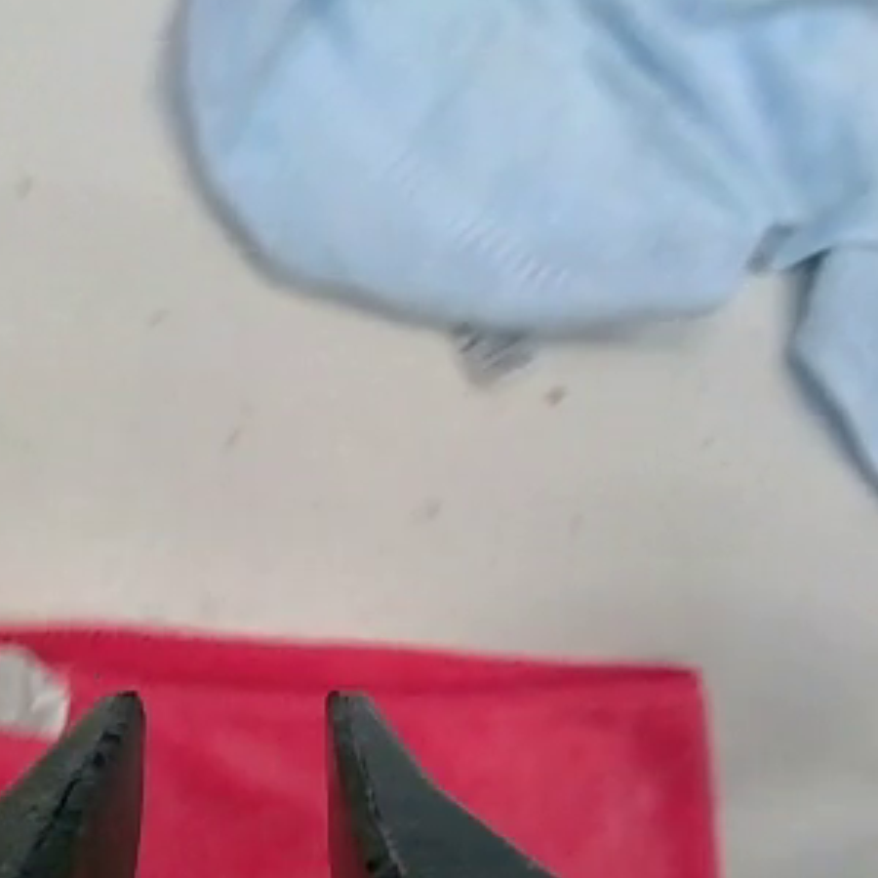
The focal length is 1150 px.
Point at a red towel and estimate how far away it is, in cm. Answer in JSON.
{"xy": [583, 759], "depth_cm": 38.8}
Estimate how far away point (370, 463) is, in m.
0.385
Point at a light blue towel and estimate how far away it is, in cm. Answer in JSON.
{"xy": [510, 83], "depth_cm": 42.9}
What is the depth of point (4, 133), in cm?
35.5
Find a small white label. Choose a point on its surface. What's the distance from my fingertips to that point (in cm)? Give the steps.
Where the fingertips would meet: at (236, 707), depth ≈ 14.8 cm
Small white label: at (24, 698), depth ≈ 30.7 cm
Ahead = object depth - fingertip depth = 30.7 - 14.8 = 15.9 cm
Right of the fingertips ≈ -6.6 cm
Down from the fingertips ≈ 2.4 cm
Total distance = √(ahead² + right² + down²) = √(15.9² + (-6.6)² + 2.4²) = 17.4 cm
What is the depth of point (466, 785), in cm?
36.6
